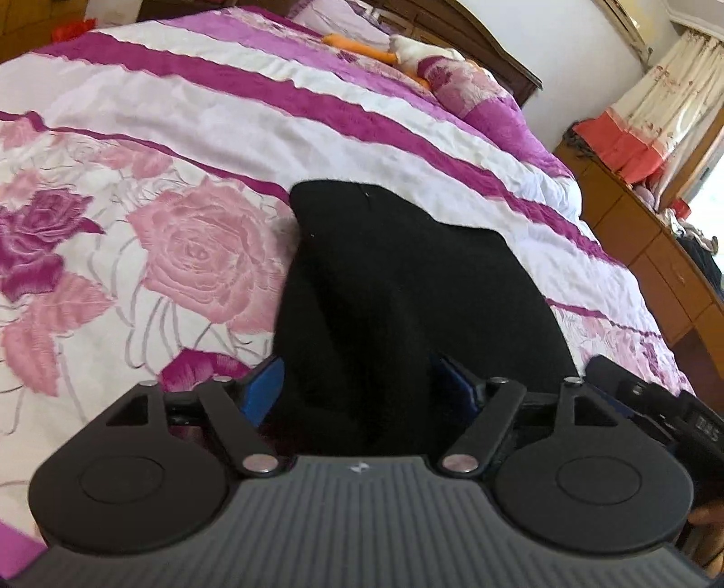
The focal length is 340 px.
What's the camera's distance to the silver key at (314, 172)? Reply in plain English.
I can't tell, because I don't see any silver key.
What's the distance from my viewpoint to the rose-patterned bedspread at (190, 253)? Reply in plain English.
18 cm from the camera.
